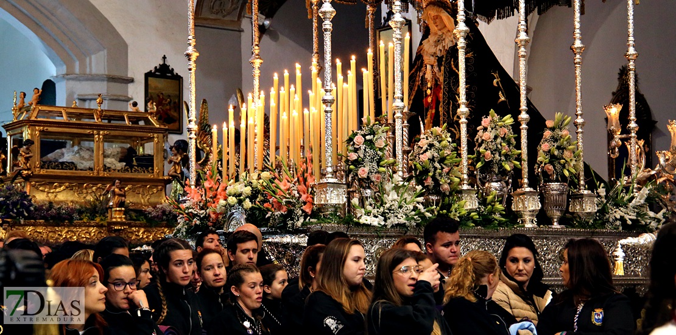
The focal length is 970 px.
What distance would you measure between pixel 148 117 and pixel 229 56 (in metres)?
3.40

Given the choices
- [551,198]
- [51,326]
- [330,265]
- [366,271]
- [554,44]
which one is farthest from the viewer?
[554,44]

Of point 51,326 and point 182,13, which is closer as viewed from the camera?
point 51,326

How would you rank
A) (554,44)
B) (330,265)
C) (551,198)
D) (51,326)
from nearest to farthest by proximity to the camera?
(51,326), (330,265), (551,198), (554,44)

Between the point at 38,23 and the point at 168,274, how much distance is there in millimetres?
11261

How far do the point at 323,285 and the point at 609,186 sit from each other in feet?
15.8

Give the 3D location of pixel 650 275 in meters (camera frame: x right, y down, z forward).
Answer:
(0.88, 0.31, 2.74)

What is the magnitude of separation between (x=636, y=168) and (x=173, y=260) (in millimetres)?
5118

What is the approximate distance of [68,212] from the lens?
1255 centimetres

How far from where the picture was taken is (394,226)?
7.09 m

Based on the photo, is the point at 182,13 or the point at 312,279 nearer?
the point at 312,279

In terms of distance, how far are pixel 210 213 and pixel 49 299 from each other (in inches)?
183

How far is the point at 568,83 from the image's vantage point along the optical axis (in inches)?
597

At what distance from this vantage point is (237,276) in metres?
5.57

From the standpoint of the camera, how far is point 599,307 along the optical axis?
201 inches

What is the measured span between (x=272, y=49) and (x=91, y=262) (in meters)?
13.4

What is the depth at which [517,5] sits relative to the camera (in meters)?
10.2

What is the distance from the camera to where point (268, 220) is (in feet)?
24.9

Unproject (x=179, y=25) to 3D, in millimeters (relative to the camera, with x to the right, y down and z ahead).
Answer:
(-2721, -2438, 16656)

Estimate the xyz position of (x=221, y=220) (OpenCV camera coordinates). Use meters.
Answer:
(-1.03, 0.47, 8.55)

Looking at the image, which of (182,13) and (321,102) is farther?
(182,13)

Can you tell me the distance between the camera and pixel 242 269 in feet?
18.4

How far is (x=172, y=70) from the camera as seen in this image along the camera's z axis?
1639cm
